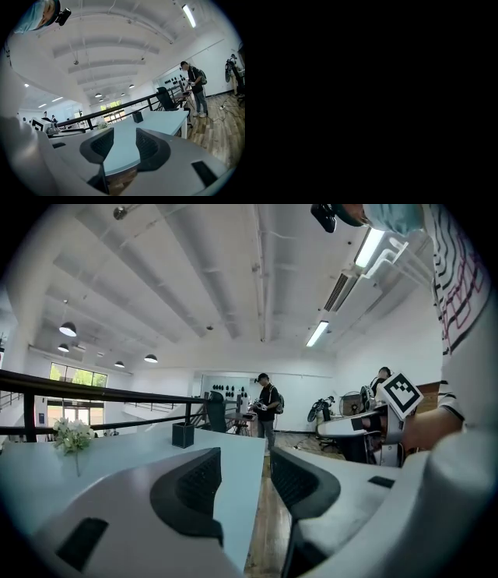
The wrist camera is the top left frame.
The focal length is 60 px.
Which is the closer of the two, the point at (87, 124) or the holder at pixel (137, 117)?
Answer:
Pretty sure it's the holder at pixel (137, 117).
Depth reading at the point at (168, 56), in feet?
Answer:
Approximately 9.1 feet.
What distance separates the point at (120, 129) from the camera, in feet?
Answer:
About 2.1 feet from the camera.
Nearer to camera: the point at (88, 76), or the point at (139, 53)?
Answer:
Pretty sure it's the point at (139, 53).
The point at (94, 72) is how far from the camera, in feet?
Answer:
Its depth is about 12.4 feet.
